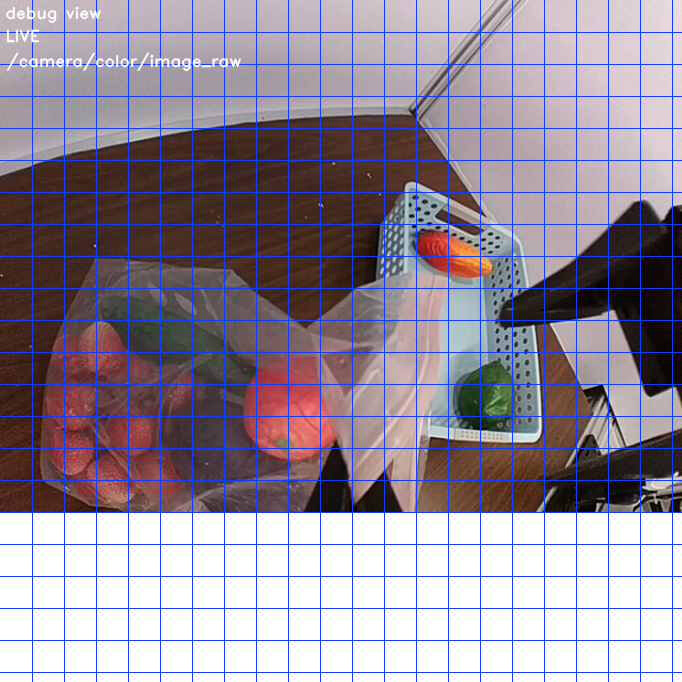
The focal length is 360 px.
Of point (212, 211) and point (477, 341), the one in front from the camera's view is point (212, 211).
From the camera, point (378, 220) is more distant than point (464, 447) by 105mm.
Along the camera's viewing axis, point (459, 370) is 440mm out.
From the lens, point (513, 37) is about 521mm away.
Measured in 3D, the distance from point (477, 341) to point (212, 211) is 387mm.
